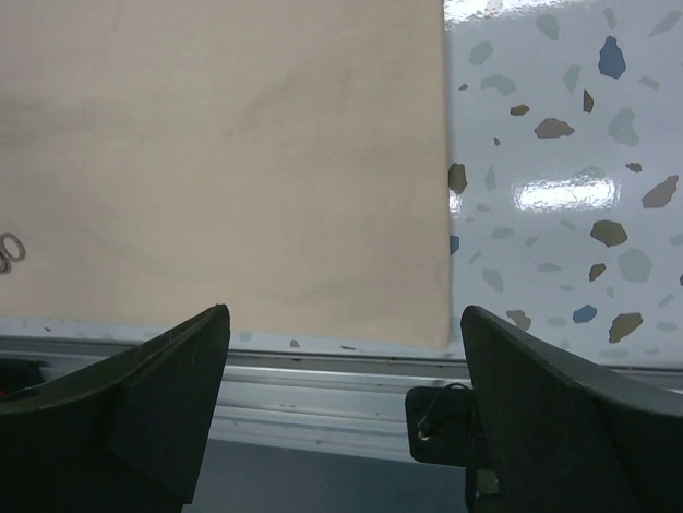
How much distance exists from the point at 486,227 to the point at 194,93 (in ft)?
0.72

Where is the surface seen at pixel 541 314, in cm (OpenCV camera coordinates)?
(13.8, 4.0, 29.1)

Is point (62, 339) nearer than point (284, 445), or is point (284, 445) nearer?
point (284, 445)

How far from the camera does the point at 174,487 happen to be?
0.10 meters

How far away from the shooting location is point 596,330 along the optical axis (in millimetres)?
284

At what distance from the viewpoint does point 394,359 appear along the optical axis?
1.115 feet

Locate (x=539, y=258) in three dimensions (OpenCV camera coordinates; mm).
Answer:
(130, 1, 278)

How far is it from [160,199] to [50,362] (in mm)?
266

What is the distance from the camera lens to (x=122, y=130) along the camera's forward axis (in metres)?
0.33

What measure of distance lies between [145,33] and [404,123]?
0.19 meters

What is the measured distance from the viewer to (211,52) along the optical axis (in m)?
0.29

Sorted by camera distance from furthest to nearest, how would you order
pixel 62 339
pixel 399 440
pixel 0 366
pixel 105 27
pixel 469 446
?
pixel 0 366
pixel 62 339
pixel 399 440
pixel 469 446
pixel 105 27

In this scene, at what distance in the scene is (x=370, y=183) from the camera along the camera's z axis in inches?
11.38

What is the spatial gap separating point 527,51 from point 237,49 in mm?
179

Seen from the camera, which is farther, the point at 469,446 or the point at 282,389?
the point at 282,389

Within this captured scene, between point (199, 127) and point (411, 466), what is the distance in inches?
12.86

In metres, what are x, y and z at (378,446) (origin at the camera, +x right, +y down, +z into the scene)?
(0.032, 0.167, 0.373)

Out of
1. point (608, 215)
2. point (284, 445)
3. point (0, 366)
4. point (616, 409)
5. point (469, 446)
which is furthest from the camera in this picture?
point (0, 366)

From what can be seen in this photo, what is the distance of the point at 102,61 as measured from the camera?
0.31m

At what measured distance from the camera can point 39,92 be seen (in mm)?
335

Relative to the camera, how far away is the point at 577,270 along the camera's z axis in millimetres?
274

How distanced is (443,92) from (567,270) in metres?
0.14
